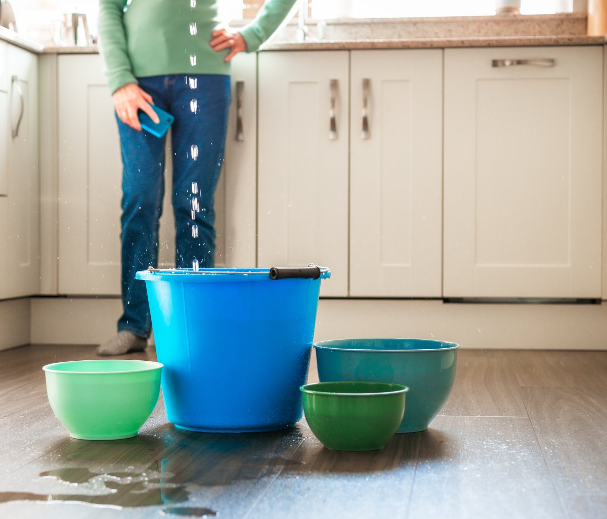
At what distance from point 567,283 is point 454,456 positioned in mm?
1311

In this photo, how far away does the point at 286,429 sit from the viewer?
4.22ft

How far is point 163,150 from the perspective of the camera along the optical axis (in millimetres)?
2246

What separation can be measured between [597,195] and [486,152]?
34cm

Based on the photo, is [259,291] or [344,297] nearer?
[259,291]

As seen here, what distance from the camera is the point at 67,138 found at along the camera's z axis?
243 cm

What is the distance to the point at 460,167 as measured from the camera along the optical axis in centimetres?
230

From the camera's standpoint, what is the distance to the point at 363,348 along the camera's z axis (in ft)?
4.56

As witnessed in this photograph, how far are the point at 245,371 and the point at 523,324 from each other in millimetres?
1326

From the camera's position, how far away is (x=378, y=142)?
7.64 ft

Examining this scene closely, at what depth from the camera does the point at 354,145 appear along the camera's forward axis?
2.34 meters

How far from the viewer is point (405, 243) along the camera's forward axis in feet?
7.61

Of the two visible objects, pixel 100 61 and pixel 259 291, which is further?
pixel 100 61

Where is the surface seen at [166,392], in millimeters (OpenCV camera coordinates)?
(-223, 216, 1295)

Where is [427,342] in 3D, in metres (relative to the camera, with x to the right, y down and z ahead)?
(0.21, 0.14, 1.36)

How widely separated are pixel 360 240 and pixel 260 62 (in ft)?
1.98

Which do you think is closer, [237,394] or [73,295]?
[237,394]

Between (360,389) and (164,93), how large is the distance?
1.28m

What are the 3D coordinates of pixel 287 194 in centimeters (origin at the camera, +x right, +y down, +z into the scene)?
(-5, -19, 235)

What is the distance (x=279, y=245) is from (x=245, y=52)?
57cm

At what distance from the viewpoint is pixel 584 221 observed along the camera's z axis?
227 centimetres
